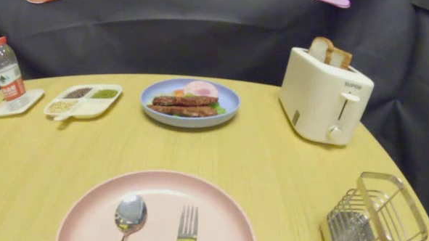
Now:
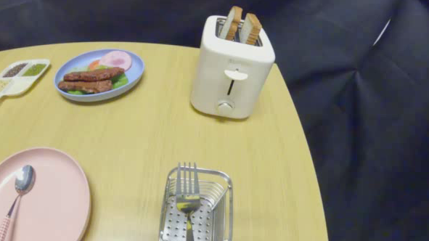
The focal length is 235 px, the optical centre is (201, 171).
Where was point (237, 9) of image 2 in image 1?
[323, 39]
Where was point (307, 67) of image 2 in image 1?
hidden
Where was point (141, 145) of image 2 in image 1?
[271, 171]
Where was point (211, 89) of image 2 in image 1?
[324, 114]
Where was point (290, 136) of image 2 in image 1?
[380, 159]
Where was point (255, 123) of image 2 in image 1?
[352, 150]
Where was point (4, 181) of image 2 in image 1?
[94, 211]
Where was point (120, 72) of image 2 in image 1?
[215, 100]
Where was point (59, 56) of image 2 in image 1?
[131, 83]
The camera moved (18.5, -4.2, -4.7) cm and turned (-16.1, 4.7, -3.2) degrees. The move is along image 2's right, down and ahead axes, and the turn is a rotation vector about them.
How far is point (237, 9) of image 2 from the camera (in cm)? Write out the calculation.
Match in image 1: (323, 39)
Lens distortion: too large to triangulate
Depth by eye ≈ 33.5 cm
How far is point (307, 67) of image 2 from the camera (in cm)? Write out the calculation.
Match in image 1: hidden, so can't triangulate
Depth by eye ≈ 70.9 cm
